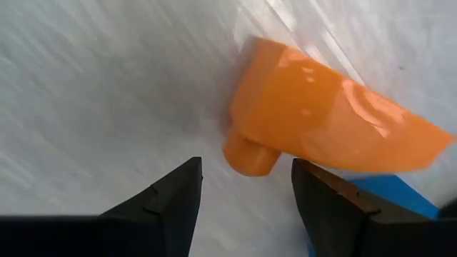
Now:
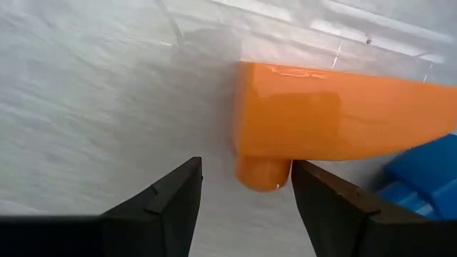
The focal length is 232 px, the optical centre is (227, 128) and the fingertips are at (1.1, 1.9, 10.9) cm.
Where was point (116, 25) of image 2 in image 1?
out of view
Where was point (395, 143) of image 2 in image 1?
[383, 163]
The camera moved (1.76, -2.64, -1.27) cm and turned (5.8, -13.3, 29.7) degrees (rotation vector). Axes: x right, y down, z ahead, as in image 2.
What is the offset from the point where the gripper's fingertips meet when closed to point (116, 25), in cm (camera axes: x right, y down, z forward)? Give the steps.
Same point in image 1: out of view, so can't triangulate
Depth by eye ~ 10.8 cm
Right of the camera = (x - centre x) * depth / focal length = (116 - 227) * 10.8 / 232 = -5.2 cm
Down from the camera = (y - centre y) * depth / focal length = (25 - 128) * 10.8 / 232 = -4.8 cm
From the fingertips = (right, down, depth) - fingertips = (-5.2, -4.8, 10.8) - (1.1, 1.9, 10.9) = (-6.3, -6.7, -0.1) cm
Between the fingers? no
